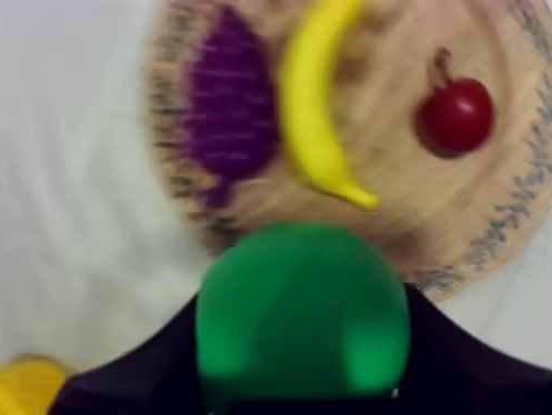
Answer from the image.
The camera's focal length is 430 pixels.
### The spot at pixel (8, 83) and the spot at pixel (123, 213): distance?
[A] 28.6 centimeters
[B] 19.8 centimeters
B

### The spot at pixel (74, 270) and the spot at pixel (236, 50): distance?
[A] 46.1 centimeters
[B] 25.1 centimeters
B

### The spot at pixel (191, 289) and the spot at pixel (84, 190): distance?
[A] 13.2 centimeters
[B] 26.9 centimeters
A

